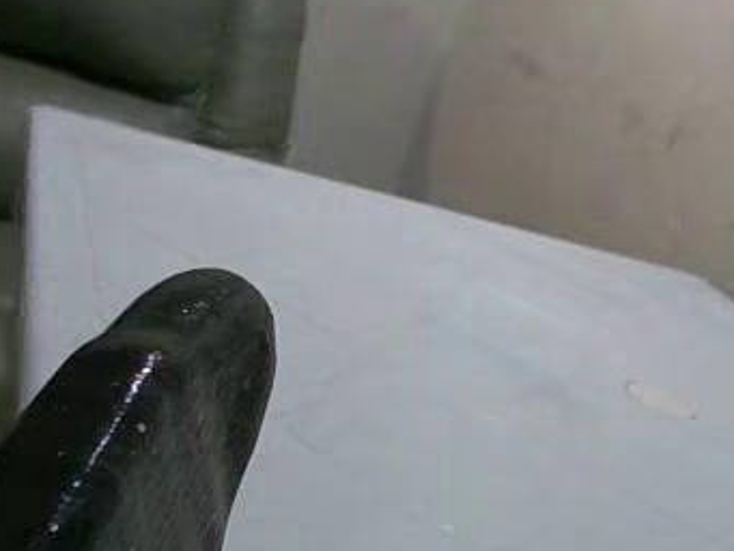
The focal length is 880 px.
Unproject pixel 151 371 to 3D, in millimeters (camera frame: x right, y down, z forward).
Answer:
(-18, 8, 76)

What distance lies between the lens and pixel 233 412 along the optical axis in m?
0.09

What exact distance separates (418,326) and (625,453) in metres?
0.15

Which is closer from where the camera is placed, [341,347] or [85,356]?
[85,356]

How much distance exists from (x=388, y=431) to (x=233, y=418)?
0.32 m

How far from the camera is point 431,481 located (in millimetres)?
371

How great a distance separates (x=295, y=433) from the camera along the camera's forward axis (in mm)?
371

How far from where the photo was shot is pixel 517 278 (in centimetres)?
74.6

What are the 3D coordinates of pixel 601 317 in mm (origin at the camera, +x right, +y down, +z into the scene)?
(198, 36, 727)

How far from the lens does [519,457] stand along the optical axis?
16.56 inches

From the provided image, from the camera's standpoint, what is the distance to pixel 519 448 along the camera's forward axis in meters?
0.43

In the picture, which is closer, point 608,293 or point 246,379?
point 246,379

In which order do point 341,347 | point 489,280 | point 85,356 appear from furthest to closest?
point 489,280 > point 341,347 > point 85,356

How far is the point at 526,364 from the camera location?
0.55 metres

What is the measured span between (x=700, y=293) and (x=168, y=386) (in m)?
0.97

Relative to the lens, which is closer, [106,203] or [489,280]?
[106,203]

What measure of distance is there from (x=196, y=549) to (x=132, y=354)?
2.0cm

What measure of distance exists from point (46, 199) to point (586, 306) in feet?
1.42

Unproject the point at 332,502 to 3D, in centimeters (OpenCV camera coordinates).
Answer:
(-1.2, 8.4, 33.2)

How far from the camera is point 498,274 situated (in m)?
0.74

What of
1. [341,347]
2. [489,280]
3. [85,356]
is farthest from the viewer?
[489,280]

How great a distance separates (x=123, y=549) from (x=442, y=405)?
0.39 metres

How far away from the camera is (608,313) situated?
29.08 inches
